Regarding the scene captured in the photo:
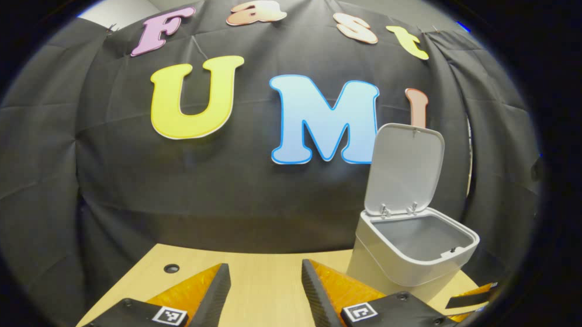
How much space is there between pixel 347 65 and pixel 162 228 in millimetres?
936

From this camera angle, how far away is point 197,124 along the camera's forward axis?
1.636 ft

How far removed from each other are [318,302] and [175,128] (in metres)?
0.594

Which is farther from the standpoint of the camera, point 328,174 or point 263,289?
point 328,174

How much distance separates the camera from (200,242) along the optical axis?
0.559m

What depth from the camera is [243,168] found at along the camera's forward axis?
0.548 m

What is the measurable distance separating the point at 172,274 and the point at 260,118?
0.641 m

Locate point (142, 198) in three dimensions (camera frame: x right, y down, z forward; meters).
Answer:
(-0.525, 0.130, 0.501)

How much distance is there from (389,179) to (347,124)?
29.2cm

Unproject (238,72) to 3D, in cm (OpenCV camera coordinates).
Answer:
(-15.2, -33.2, 51.4)

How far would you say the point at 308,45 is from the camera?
51.8 centimetres

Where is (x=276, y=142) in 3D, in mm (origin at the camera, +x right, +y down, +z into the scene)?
(-41, -72, 551)

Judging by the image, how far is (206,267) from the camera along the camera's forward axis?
1.606 feet

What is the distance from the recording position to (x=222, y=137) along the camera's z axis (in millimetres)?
531

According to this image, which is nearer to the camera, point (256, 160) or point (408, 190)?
point (408, 190)

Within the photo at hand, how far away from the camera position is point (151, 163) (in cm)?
49.6

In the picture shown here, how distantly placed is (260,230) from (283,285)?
22.6cm

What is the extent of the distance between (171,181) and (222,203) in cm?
19.3

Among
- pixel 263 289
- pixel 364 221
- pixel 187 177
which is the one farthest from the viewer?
pixel 187 177

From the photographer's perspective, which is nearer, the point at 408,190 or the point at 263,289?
the point at 408,190

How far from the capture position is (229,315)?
299mm

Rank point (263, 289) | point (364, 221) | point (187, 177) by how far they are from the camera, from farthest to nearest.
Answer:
point (187, 177) > point (263, 289) > point (364, 221)

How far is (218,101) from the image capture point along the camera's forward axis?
504mm
